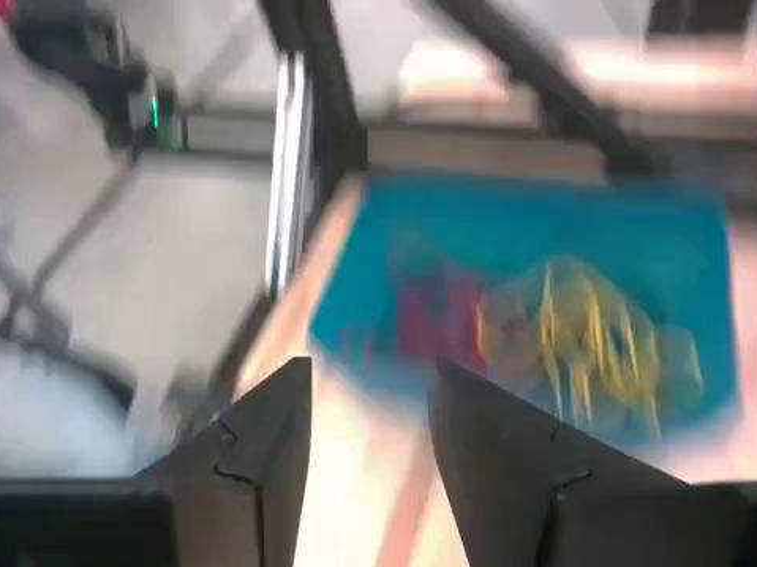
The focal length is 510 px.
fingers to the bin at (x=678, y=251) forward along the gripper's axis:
140 millimetres
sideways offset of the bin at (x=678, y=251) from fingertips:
right: 161 millimetres
